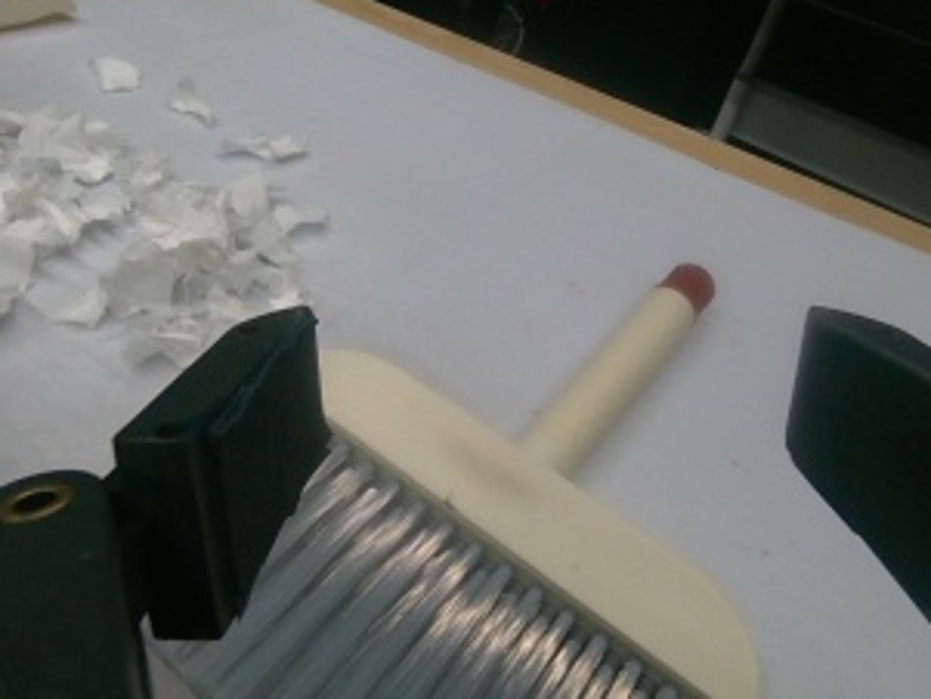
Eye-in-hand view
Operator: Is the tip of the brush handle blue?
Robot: No, the tip of the brush handle is red.
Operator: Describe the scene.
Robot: A cream-coloured brush with grey bristles lies on a pale surface between two dark gripper fingers. Scraps of white paper are scattered nearby, and the surface has a light wood-coloured edge with a dark area beyond it.
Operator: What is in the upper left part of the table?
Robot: It is a pile of torn white paper scraps.
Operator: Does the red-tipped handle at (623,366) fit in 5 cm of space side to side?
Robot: yep
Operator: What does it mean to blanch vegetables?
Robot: Boil briefly, then chill in ice water.
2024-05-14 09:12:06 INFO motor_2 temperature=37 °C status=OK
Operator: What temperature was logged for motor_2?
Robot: The logged temperature for motor_2 was 37 °C.
